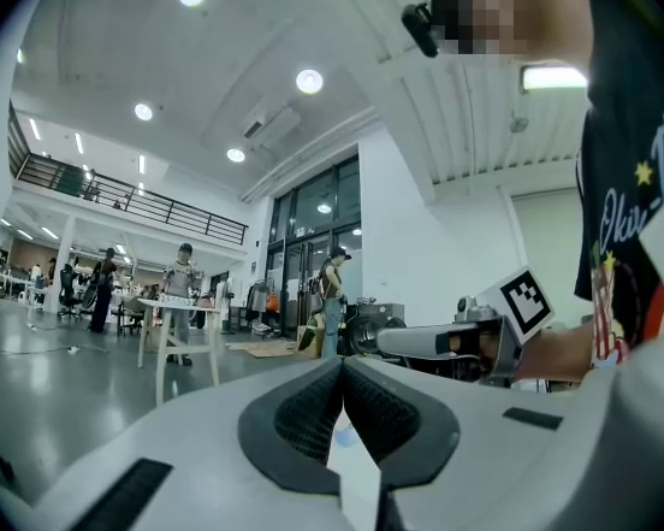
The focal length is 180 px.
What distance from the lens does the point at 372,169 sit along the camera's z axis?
3416 millimetres

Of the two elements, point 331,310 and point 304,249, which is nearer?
point 331,310

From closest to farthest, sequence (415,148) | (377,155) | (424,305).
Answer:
1. (415,148)
2. (424,305)
3. (377,155)

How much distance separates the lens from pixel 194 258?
569.9cm

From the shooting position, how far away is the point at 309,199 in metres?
5.097

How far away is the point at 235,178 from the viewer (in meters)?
5.833

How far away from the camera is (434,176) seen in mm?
2360

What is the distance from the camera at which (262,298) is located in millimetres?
4676

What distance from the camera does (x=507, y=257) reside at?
5.989 feet

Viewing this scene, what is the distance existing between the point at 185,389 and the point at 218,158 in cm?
660.5

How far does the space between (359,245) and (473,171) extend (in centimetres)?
237.2

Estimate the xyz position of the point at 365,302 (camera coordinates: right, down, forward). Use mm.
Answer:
(399, 450, 2136)

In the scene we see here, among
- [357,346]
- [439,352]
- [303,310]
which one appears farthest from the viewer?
[303,310]

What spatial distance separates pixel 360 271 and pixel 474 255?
1.934 meters

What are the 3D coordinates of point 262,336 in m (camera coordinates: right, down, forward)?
(-1.786, 1.816, 4.330)

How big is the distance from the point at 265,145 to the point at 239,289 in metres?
4.607

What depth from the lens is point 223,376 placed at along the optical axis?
164.8 centimetres

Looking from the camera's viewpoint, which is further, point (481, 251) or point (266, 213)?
point (266, 213)

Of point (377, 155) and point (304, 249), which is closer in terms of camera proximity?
point (377, 155)

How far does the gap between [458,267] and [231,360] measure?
3.473 meters

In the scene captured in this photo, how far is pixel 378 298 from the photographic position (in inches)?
112.75

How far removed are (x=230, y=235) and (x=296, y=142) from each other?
3734 millimetres

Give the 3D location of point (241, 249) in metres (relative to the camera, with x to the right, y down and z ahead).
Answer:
(-3.141, -0.553, 5.935)
